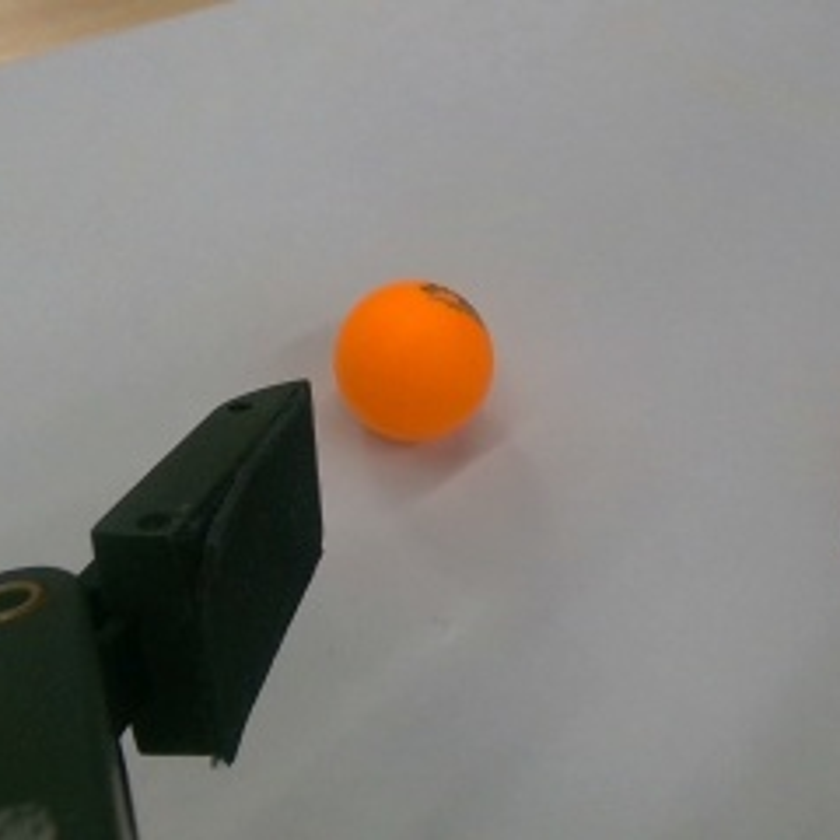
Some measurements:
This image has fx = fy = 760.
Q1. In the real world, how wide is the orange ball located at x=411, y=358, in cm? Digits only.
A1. 3.8

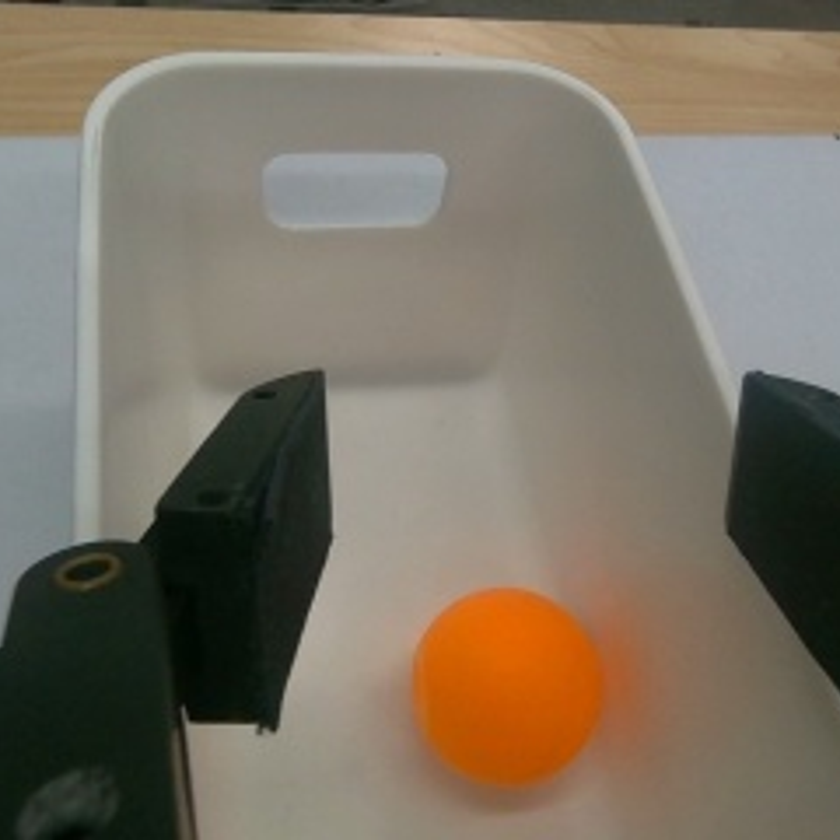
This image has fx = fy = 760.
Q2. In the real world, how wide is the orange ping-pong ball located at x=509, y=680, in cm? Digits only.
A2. 4.1

